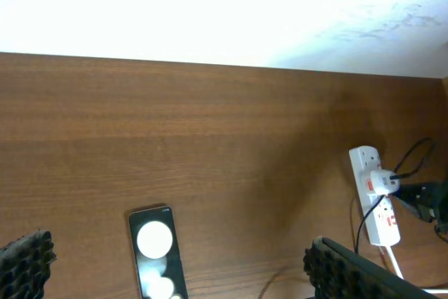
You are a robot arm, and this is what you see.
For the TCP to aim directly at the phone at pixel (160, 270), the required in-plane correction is 4.0 centimeters left and 27.7 centimeters down.
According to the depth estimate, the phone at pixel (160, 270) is 42.5 centimeters from the camera.
